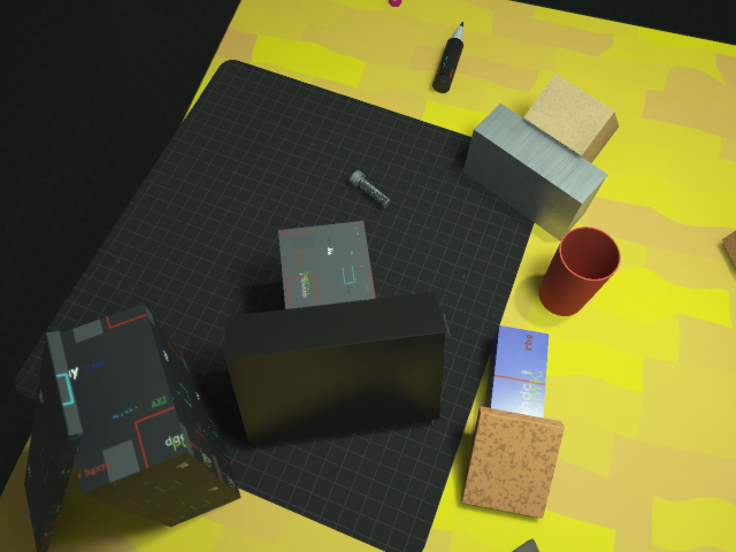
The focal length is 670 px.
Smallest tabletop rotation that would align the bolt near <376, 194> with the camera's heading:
47 degrees
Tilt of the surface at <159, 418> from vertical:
90 degrees
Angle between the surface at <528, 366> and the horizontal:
0 degrees
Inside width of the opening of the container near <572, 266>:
4.6 centimetres
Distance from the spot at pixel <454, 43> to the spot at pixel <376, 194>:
20.4 centimetres
